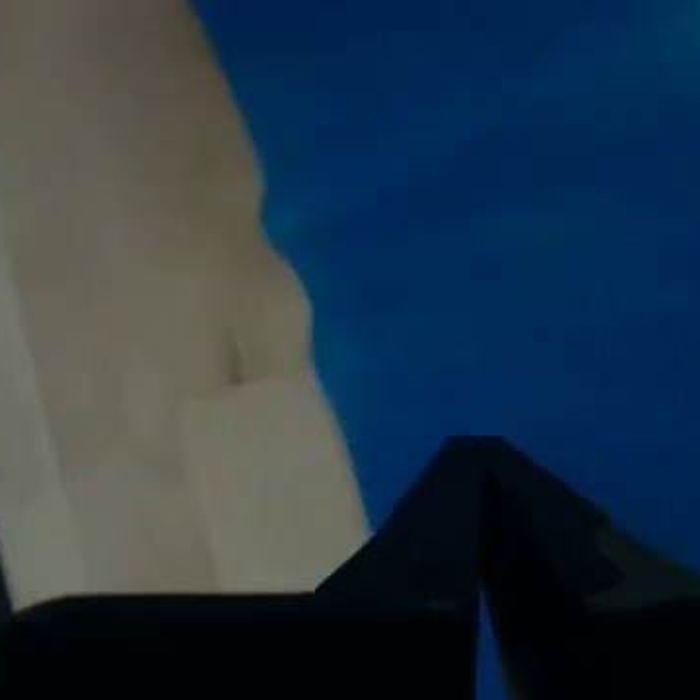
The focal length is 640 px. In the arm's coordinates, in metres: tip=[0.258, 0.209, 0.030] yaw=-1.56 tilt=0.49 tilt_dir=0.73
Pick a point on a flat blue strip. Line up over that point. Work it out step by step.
Flat blue strip: pixel (566, 253)
Going straight down, the gripper lands at: (513, 438)
Offset right in the image ≈ 0.011 m
Offset up in the image ≈ 0.040 m
Image right, in the arm's axes = (cos(yaw), sin(yaw)) = (cos(-1.56), sin(-1.56)) = (0.011, -1.000)
Image up, in the arm's axes = (-sin(yaw), cos(yaw)) = (1.000, 0.011)
Move = offset right * image right + offset up * image up = 0.011 * (0.011, -1.000) + 0.040 * (1.000, 0.011) = (0.040, -0.011) m
Target = tip + move = (0.258, 0.209) + (0.040, -0.011) = (0.298, 0.198) m
Distance to move = sqrt(0.040^2 + (-0.011)^2) = 0.041 m
Lined up already (within 0.02 m)? 0.041 >= 0.02, so no
